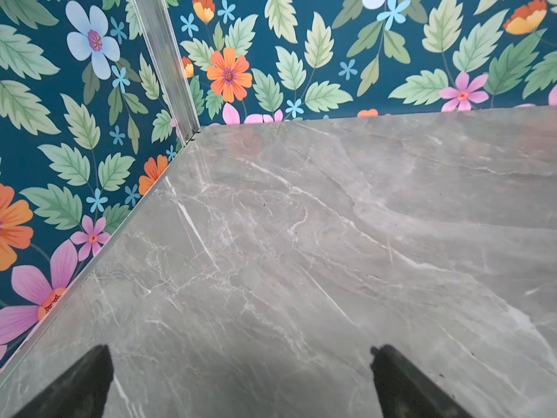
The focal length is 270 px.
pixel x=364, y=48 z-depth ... 0.432 metres
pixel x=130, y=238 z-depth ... 0.304 metres
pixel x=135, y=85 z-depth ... 0.426 metres
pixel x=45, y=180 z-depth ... 0.292 metres
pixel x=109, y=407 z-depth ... 0.179 metres
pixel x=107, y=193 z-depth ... 0.382 metres
